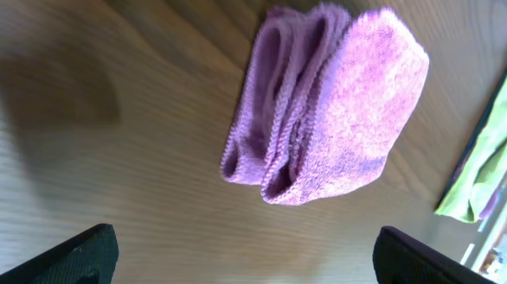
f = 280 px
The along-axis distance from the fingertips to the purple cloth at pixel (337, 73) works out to 7.2 cm.
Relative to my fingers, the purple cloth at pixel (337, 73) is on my right.
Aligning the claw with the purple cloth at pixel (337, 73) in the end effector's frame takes 4.9 cm to the right and 4.0 cm up.
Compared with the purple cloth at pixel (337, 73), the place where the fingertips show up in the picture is lower.
